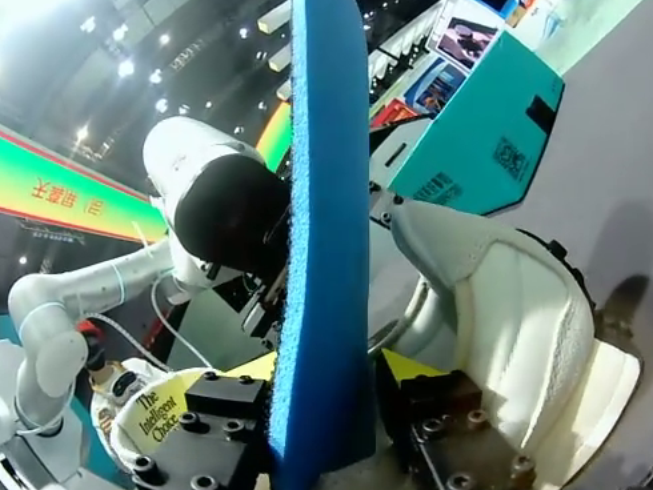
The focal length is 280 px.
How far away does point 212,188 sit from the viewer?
148mm

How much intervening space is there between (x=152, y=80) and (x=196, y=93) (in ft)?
3.75

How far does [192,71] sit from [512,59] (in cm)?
632.8

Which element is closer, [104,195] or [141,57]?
[141,57]

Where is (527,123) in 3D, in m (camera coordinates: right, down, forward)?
(0.264, -0.164, 0.280)

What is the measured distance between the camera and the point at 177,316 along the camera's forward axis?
2.65m

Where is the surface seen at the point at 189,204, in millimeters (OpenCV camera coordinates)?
(-76, -23, 143)

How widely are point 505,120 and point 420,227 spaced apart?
293mm

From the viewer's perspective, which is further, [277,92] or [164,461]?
[277,92]

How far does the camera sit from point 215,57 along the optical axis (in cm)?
479.3

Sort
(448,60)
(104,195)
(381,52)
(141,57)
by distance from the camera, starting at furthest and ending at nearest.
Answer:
(381,52) → (448,60) → (104,195) → (141,57)

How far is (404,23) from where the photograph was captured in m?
6.31

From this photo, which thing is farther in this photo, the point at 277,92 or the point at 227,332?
the point at 277,92

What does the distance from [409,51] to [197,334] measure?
8595 mm

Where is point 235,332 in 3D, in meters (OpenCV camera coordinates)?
(-0.890, 0.843, 2.558)

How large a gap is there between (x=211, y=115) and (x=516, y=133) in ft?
22.67

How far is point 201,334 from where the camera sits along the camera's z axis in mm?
2576

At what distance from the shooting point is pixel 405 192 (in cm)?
49.6

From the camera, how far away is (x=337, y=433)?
0.07 m

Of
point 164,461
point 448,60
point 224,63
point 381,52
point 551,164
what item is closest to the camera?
point 164,461

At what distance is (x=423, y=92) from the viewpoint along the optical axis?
649.9cm

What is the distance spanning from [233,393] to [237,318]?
271.2 centimetres

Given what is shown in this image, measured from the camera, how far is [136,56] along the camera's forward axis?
11.566 ft
